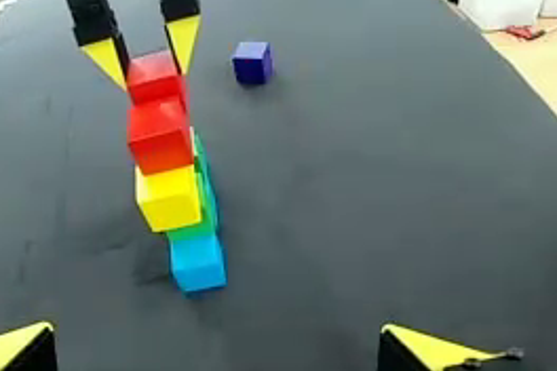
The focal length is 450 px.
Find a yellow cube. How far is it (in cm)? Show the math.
Position in the image: (167, 197)
Edges: (138, 201), (199, 196)
Size in pixels = √((199 - 138)² + (201 - 196)²) = 61 px
Physical size ≈ 3.4 cm
Depth = focal length · physical size / size in pixels = 450 · 3.4 / 61 = 25.1 cm
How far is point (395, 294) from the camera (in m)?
0.27
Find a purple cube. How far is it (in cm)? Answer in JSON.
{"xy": [252, 60], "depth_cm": 41.6}
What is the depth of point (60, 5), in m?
0.69
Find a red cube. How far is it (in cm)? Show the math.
Position in the image: (159, 123)
Edges: (152, 102), (166, 168)
Size in pixels = √((166 - 152)² + (168 - 102)²) = 67 px
Physical size ≈ 3.8 cm
Depth = focal length · physical size / size in pixels = 450 · 3.8 / 67 = 25.5 cm
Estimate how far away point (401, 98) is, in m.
0.38
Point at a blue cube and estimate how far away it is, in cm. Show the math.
Position in the image: (197, 256)
Edges: (171, 266), (221, 260)
Size in pixels = √((221 - 171)² + (266 - 260)²) = 50 px
Physical size ≈ 3.2 cm
Depth = focal length · physical size / size in pixels = 450 · 3.2 / 50 = 28.8 cm
